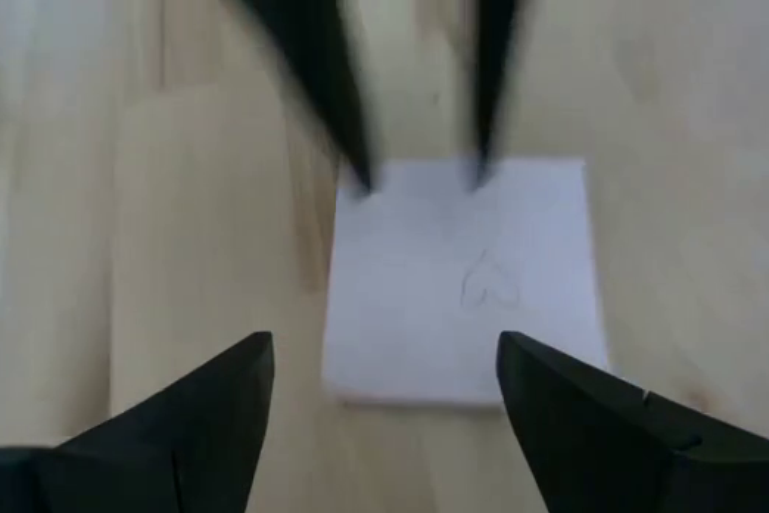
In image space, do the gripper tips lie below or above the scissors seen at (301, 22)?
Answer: below
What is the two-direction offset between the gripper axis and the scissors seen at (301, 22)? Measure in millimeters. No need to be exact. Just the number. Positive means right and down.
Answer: -18, -69
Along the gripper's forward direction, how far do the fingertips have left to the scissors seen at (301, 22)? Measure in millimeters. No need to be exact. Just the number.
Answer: 19
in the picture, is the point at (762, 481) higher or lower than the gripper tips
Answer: lower
